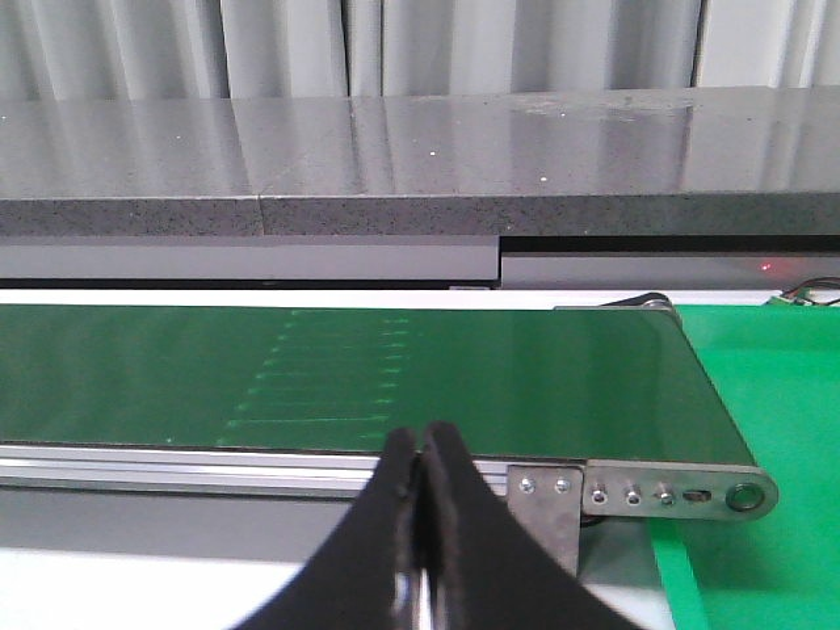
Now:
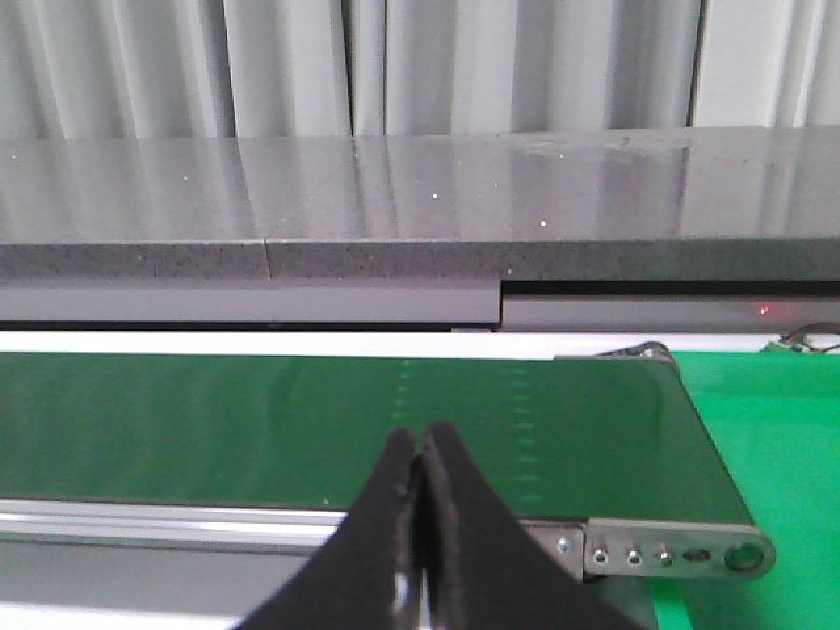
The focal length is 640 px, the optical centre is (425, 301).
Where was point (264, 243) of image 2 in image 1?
[258, 199]
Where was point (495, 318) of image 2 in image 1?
[494, 275]
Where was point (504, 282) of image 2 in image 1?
[503, 239]
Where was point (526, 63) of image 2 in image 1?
[527, 21]
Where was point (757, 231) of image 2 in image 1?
[762, 187]
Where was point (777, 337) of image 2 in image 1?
[779, 292]
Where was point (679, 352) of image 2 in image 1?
[681, 305]
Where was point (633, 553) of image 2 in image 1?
[632, 493]
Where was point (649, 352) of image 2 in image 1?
[650, 303]
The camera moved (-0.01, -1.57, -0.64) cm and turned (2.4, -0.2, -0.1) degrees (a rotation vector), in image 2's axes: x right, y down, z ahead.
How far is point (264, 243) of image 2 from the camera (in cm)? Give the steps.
In image 1: (258, 199)
Lens distortion: small
Without the rotation = (258, 199) rotated by (-2.4, 0.2, 0.1) degrees = (261, 226)
Disparity in y = 226 − 243 = -17 px
Pixels from centre = 226 − 301 = -75 px
Depth = (focal length × move down − pixels from centre × move ahead) / disparity = (640 × (-1.57) − (-75) × (-0.64)) / (-17) = (-1004.8 − 48) / (-17) = -1052.8 / (-17) = 61.9 cm
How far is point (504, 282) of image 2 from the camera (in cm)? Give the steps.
In image 1: (503, 239)
Lens distortion: small
Without the rotation = (503, 239) rotated by (-2.4, 0.2, 0.1) degrees = (505, 266)
Disparity in y = 266 − 282 = -16 px
Pixels from centre = 266 − 301 = -35 px
Depth = (focal length × move down − pixels from centre × move ahead) / disparity = (640 × (-1.57) − (-35) × (-0.64)) / (-16) = (-1004.8 − 22.4) / (-16) = -1027.2 / (-16) = 64.2 cm
